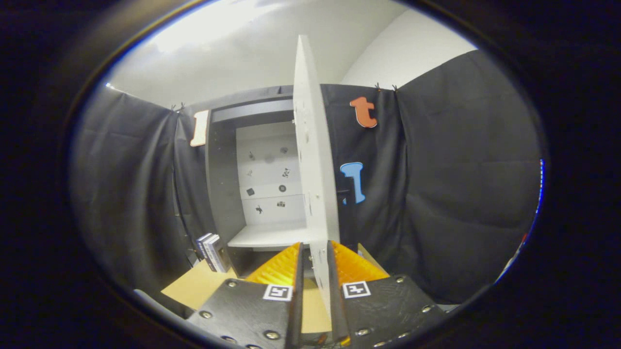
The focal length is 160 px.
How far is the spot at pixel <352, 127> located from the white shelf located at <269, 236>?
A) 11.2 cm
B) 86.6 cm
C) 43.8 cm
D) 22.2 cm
B
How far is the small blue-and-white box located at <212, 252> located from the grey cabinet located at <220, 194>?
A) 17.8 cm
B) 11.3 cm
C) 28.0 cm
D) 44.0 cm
D
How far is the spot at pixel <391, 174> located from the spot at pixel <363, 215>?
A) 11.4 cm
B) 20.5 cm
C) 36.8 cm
C
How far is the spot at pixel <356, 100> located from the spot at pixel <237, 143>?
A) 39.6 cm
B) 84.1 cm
B
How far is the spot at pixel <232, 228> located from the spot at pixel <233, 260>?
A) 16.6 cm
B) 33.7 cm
A
